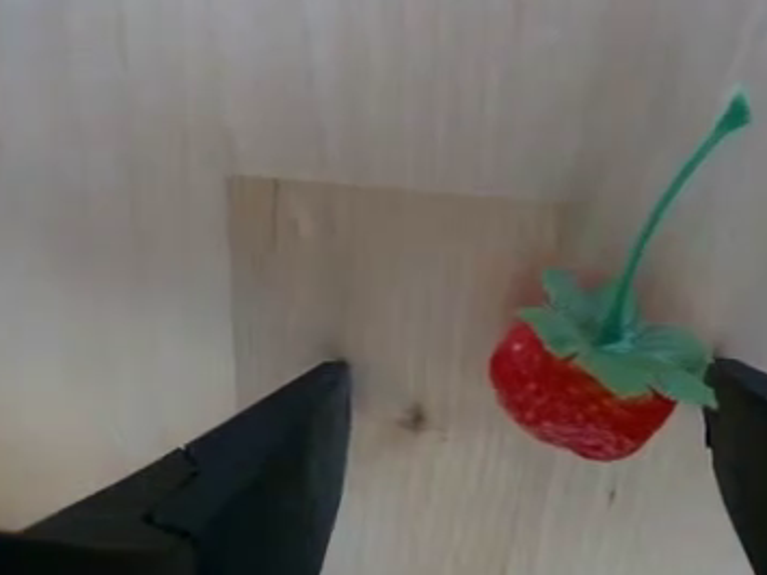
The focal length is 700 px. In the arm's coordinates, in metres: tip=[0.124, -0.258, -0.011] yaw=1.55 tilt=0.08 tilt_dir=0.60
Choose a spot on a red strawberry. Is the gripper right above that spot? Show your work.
Red strawberry: at (580, 388)
Spot straight below the gripper: (509, 390)
Error right in the picture ≈ 0.008 m
Error up in the picture ≈ 0.010 m
Picture right, in the arm's axes = (cos(yaw), sin(yaw)) = (cos(1.55), sin(1.55)) = (0.021, 1.000)
Picture up, in the arm's axes = (-sin(yaw), cos(yaw)) = (-1.000, 0.021)
Move = error right × picture right + error up × picture up = 0.008 × (0.021, 1.000) + 0.010 × (-1.000, 0.021) = (-0.010, 0.008) m
New position = tip + move = (0.124, -0.258) + (-0.010, 0.008) = (0.114, -0.250) m
Distance to move = √((-0.010)² + 0.008²) = 0.013 m
Lined up (within 0.02 m)? 0.013 < 0.02, so yes
